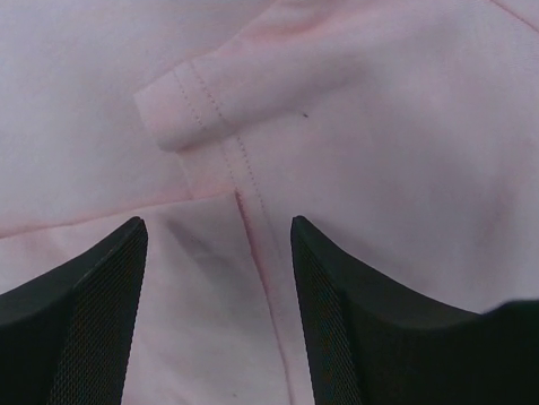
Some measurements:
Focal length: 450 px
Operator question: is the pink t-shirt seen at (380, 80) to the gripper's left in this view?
No

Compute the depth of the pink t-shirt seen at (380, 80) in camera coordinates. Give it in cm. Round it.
14 cm

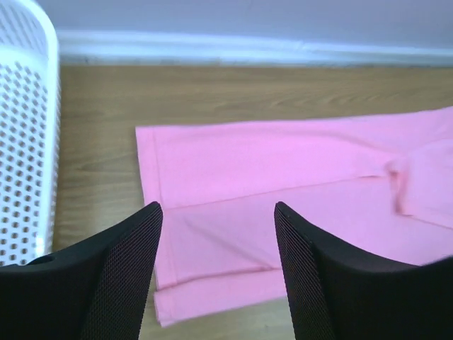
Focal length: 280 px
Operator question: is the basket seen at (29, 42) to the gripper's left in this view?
Yes

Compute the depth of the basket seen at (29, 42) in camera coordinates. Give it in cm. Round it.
33 cm

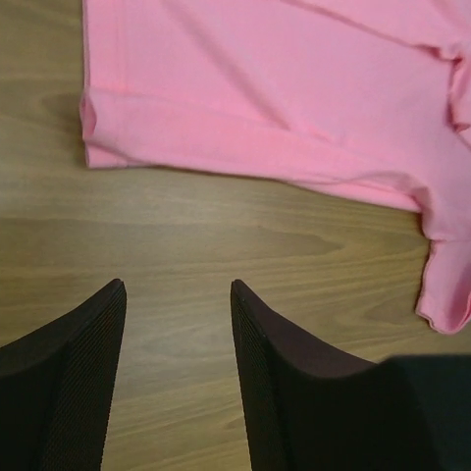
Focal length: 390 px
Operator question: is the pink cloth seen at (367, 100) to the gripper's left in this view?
No

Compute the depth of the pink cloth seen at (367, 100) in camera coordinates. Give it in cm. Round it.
34 cm

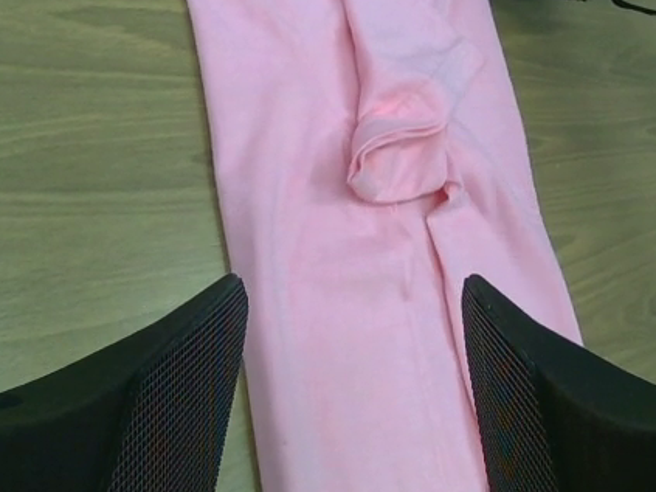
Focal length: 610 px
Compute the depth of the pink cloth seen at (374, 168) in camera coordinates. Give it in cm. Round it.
34 cm

